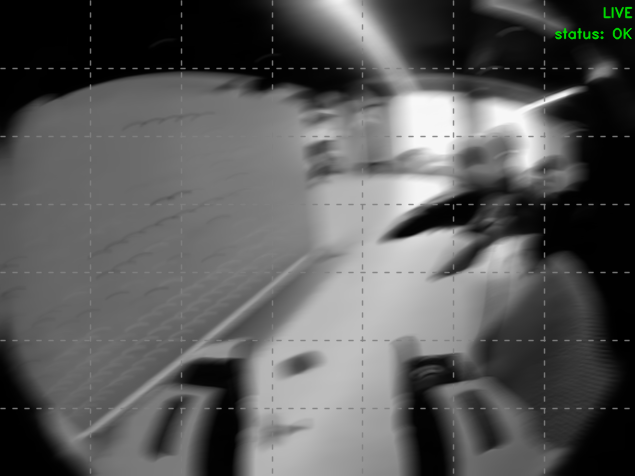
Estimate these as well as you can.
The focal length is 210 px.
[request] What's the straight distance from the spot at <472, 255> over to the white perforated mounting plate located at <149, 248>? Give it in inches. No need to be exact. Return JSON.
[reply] {"answer_in": 14}
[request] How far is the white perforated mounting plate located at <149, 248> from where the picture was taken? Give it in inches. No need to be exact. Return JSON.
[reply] {"answer_in": 8}
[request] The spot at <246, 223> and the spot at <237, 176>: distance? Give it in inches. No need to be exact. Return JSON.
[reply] {"answer_in": 3}
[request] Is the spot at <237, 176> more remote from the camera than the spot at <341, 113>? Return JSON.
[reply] {"answer": false}
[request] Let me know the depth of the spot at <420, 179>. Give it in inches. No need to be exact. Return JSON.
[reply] {"answer_in": 59}
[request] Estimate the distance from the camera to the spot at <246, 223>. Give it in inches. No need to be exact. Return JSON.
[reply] {"answer_in": 13}
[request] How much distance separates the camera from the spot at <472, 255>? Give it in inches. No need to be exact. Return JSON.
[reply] {"answer_in": 6}
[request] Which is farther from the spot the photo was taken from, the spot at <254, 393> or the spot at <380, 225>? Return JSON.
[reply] {"answer": "spot at <380, 225>"}
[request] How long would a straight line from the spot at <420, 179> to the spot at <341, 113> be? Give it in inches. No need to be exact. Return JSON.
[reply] {"answer_in": 162}
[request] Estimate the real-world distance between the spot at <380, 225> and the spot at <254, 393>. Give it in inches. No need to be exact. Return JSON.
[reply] {"answer_in": 24}
